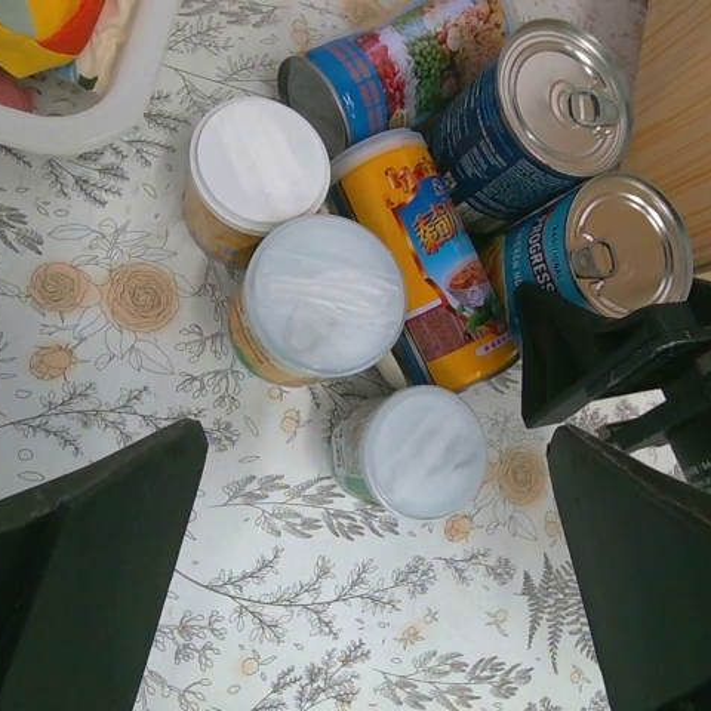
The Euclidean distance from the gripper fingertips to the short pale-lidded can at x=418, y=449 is 140 mm.
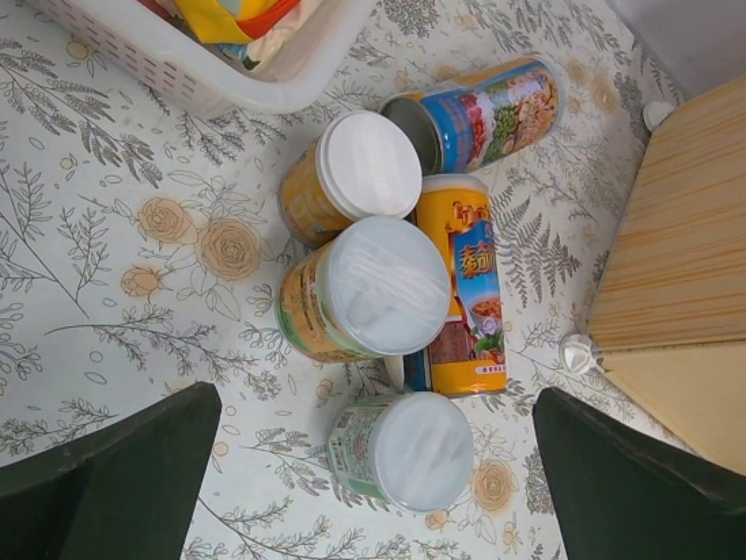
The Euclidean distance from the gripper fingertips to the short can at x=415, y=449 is 153 mm.
